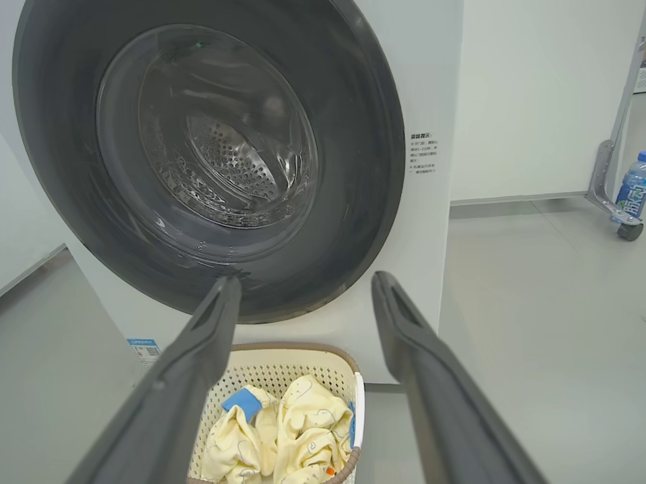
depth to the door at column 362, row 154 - 0.346 meters.
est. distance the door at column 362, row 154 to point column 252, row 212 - 0.214 meters.
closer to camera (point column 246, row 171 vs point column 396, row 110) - Point column 396, row 110.
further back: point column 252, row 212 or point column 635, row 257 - Point column 635, row 257.
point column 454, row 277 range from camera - 0.866 meters.
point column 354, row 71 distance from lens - 0.302 meters.
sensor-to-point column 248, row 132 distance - 0.431 meters.
